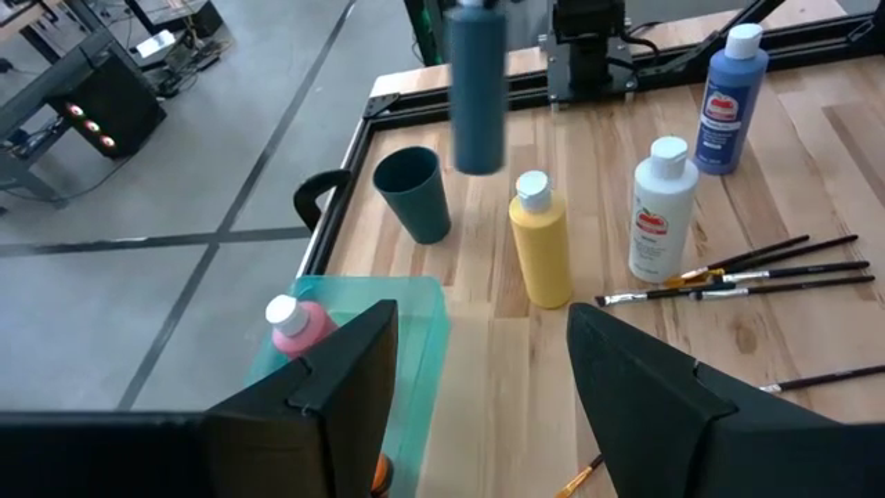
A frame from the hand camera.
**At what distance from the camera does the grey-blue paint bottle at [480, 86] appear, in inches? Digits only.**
14.3

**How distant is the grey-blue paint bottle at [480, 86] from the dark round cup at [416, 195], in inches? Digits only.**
6.8

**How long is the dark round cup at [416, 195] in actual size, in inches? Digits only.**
4.7

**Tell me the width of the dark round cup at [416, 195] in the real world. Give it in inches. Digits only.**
2.7

